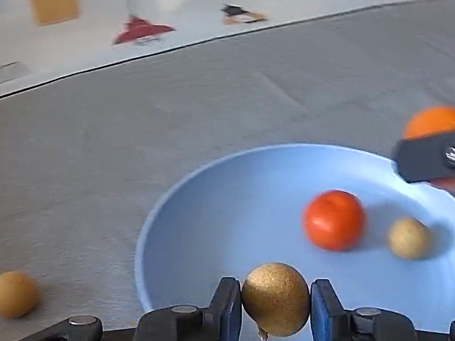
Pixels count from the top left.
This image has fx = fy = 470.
To fit around the small tan fruit at (408,238), the fingers should spread 27 mm.
The depth of the small tan fruit at (408,238) is 268 mm.
Looking at the light blue plate at (191,224) and the small golden-brown fruit at (277,306), the one further back is the light blue plate.
From the look of it, the orange fruit at (333,219) is 270 mm from the camera.
